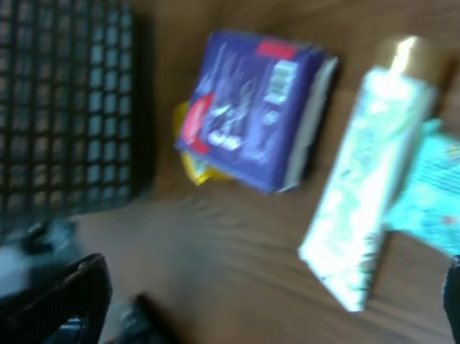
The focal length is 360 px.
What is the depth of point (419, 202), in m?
0.239
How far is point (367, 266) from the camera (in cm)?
27.3
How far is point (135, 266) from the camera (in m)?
0.618
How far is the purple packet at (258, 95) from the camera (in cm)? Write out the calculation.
Physical size ≈ 12.3 cm
Opposite edges: (233, 176), (276, 40)
Size in the image = √((276 − 233)² + (176 − 40)²) = 143 px
Depth = focal length × physical size ÷ size in the image = 360 × 12.3 ÷ 143 = 31.0 cm
